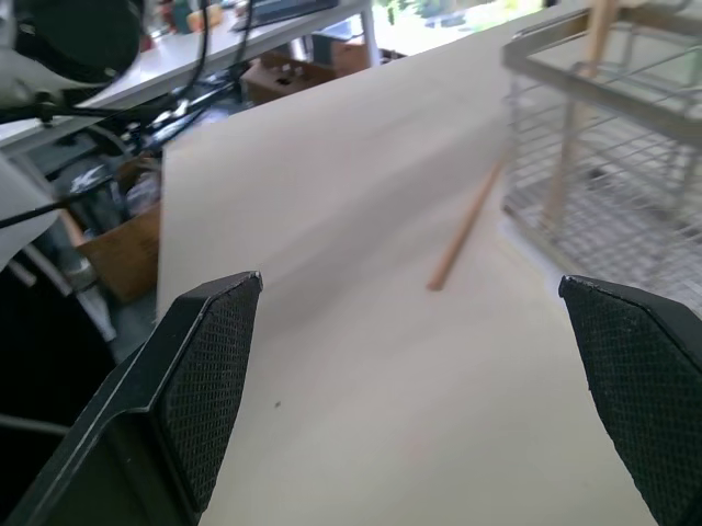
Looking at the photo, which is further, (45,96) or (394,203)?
(394,203)

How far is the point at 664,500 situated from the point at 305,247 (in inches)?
13.05

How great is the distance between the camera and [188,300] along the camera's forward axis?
77 millimetres

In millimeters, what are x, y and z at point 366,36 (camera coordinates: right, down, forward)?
(64, -663, 1266)

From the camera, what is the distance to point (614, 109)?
0.617 ft

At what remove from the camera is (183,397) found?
63 mm

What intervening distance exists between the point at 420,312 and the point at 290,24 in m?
1.078

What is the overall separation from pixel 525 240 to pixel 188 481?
1.020 ft

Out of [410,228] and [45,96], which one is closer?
[45,96]

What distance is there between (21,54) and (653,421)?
0.967 feet

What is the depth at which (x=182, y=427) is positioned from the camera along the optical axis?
62 millimetres

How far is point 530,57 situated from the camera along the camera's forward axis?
0.875 ft

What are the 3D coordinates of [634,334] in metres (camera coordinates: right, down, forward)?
(0.050, 0.013, 0.074)

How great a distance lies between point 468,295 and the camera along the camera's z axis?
0.307 m

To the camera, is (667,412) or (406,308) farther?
(406,308)

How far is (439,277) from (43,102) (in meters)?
0.280

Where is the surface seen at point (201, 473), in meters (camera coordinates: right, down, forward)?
(-0.022, 0.033, 0.067)

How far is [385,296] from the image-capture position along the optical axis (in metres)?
0.322

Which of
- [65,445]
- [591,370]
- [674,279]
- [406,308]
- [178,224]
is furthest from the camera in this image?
[178,224]

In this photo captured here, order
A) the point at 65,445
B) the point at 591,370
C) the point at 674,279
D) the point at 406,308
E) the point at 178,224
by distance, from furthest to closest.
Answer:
1. the point at 178,224
2. the point at 406,308
3. the point at 674,279
4. the point at 591,370
5. the point at 65,445

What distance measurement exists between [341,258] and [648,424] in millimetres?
300

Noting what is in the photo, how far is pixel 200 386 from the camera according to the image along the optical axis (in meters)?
0.068

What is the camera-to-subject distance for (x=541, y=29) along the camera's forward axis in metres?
0.254
